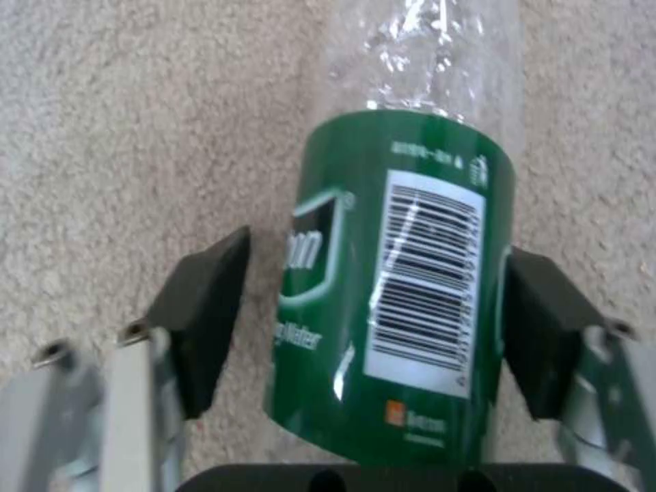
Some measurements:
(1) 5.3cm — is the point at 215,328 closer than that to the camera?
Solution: No.
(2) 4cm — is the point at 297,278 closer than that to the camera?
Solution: No.
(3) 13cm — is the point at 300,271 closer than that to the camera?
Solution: Yes.
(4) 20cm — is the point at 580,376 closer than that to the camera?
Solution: Yes.
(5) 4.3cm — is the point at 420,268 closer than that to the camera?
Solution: No.
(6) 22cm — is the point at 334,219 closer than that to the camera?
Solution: Yes.
